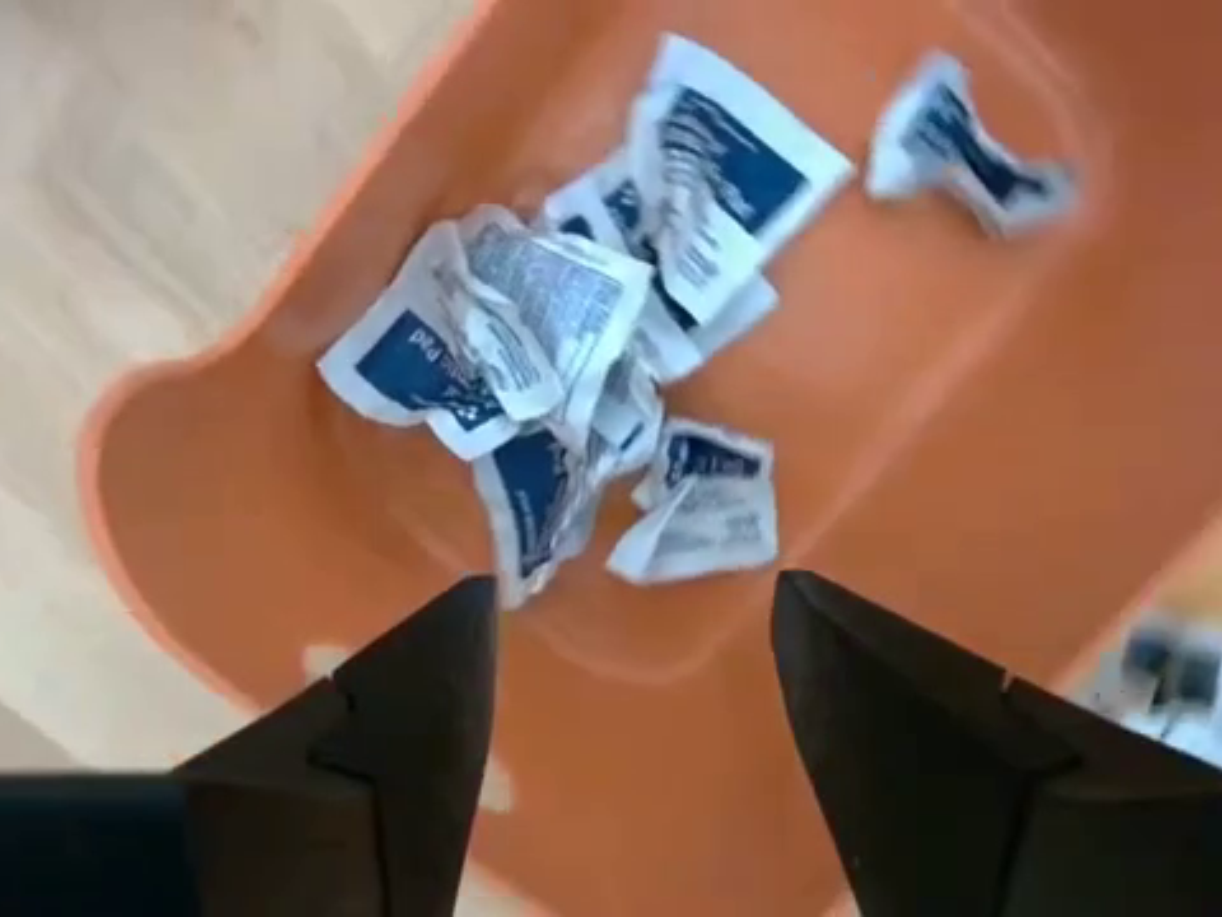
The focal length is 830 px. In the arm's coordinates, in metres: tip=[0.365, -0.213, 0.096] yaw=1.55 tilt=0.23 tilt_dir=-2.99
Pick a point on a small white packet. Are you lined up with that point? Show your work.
Small white packet: pixel (938, 149)
Spot straight below the gripper: (613, 495)
Offset right in the image ≈ 0.070 m
Offset up in the image ≈ 0.077 m
Image right, in the arm's axes = (cos(yaw), sin(yaw)) = (cos(1.55), sin(1.55)) = (0.021, 1.000)
Image up, in the arm's axes = (-sin(yaw), cos(yaw)) = (-1.000, 0.021)
Move = offset right × image right + offset up × image up = 0.070 × (0.021, 1.000) + 0.077 × (-1.000, 0.021) = (-0.076, 0.072) m
Target = tip + move = (0.365, -0.213) + (-0.076, 0.072) = (0.289, -0.141) m
Distance to move = √((-0.076)² + 0.072²) = 0.105 m
Lined up (within 0.02 m)? 0.105 ≥ 0.02, so no
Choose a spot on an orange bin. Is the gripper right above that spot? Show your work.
Orange bin: pixel (1027, 398)
Spot straight below the gripper: (613, 495)
Offset right in the image ≈ 0.088 m
Offset up in the image ≈ 0.023 m
Image right, in the arm's axes = (cos(yaw), sin(yaw)) = (cos(1.55), sin(1.55)) = (0.021, 1.000)
Image up, in the arm's axes = (-sin(yaw), cos(yaw)) = (-1.000, 0.021)
Move = offset right × image right + offset up × image up = 0.088 × (0.021, 1.000) + 0.023 × (-1.000, 0.021) = (-0.021, 0.088) m
Target = tip + move = (0.365, -0.213) + (-0.021, 0.088) = (0.344, -0.125) m
Distance to move = √((-0.021)² + 0.088²) = 0.090 m
Lined up (within 0.02 m)? 0.090 ≥ 0.02, so no
